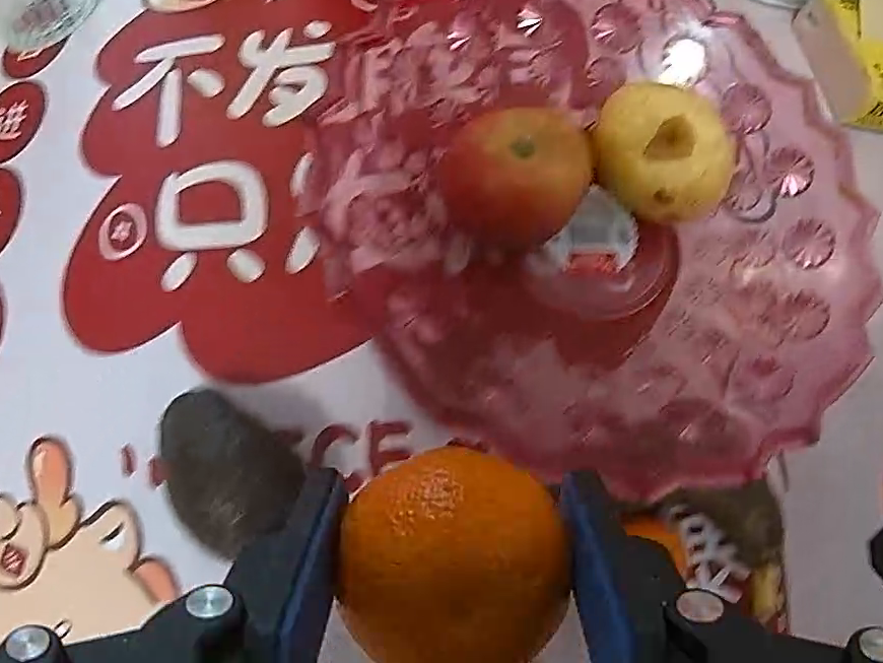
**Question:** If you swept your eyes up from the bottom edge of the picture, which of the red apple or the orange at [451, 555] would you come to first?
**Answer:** the orange

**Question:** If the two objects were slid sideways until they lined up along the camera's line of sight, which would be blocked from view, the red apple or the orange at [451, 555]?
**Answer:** the red apple

